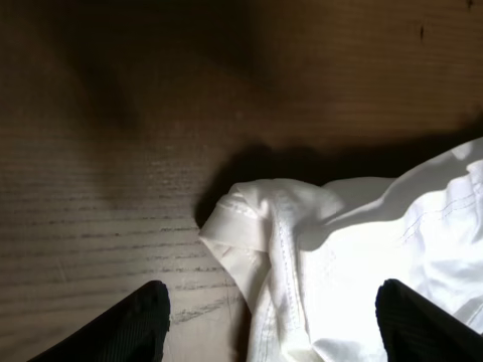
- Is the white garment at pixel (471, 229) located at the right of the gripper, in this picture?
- yep
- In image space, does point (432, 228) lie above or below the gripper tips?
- In the image, point (432, 228) is above the gripper tips.
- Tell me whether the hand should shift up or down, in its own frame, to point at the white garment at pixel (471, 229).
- Move down.
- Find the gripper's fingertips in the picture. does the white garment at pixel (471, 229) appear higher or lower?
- In the picture, the white garment at pixel (471, 229) appears higher than the gripper's fingertips.
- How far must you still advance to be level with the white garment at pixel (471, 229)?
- The white garment at pixel (471, 229): 9.0 centimeters.
